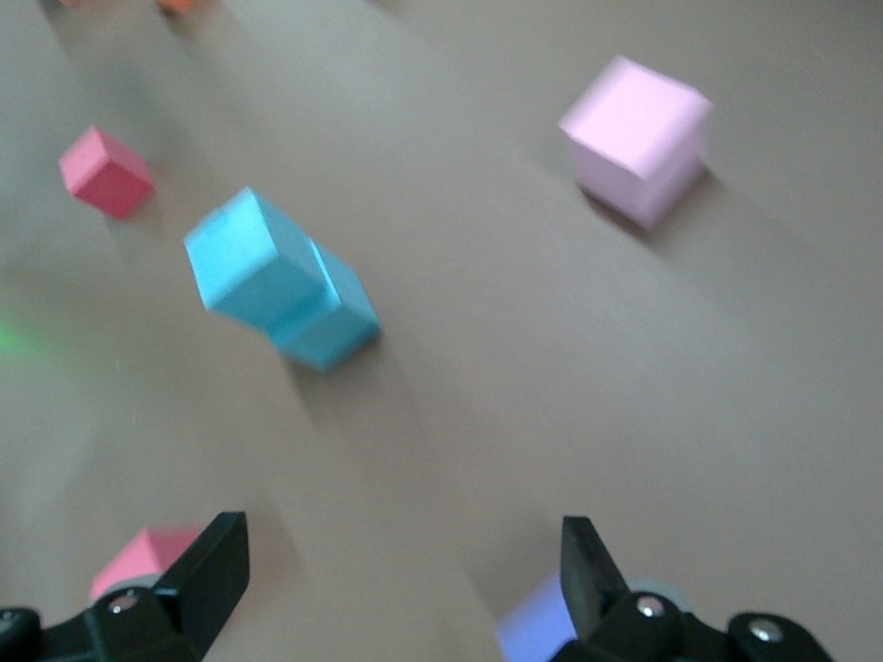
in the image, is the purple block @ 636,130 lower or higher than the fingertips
higher
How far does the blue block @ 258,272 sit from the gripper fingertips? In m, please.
approximately 0.220 metres
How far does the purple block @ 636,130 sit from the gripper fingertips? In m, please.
approximately 0.275 metres
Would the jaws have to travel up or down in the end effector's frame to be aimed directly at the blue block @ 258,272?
up
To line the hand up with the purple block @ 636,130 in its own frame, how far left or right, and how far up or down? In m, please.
right by 0.130 metres and up by 0.164 metres
